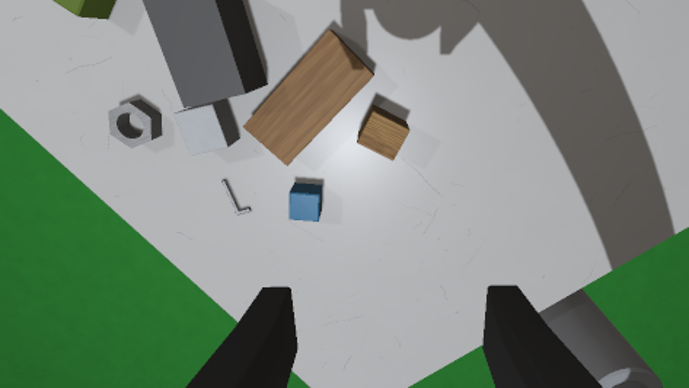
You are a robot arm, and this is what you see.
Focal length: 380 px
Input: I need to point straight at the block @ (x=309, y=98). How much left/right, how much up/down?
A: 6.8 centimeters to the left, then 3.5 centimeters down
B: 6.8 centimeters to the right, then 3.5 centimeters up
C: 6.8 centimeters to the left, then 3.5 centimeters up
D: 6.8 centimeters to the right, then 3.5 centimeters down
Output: C
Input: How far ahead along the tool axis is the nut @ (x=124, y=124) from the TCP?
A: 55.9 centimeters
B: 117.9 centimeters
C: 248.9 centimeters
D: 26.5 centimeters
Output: D
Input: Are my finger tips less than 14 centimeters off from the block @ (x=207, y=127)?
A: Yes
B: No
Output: B
